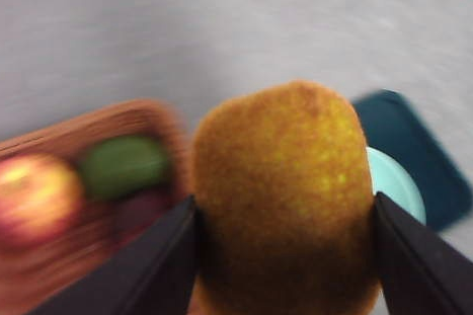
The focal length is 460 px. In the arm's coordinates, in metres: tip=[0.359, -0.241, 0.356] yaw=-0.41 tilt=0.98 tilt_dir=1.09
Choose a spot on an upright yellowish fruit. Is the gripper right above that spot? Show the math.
Upright yellowish fruit: pixel (286, 209)
Where the gripper would land: (291, 207)
Error right in the image ≈ -0.003 m
Error up in the image ≈ -0.008 m
Image right, in the arm's axes = (cos(yaw), sin(yaw)) = (cos(-0.41), sin(-0.41)) = (0.917, -0.399)
Image up, in the arm's axes = (-sin(yaw), cos(yaw)) = (0.399, 0.917)
Move = error right × image right + error up × image up = -0.003 × (0.917, -0.399) + (-0.008) × (0.399, 0.917) = (-0.006, -0.006) m
Goal = tip + move = (0.359, -0.241) + (-0.006, -0.006) = (0.353, -0.247) m
Length of the move = √((-0.006)² + (-0.006)²) = 0.008 m
Lined up (within 0.02 m)? 0.008 < 0.02, so yes
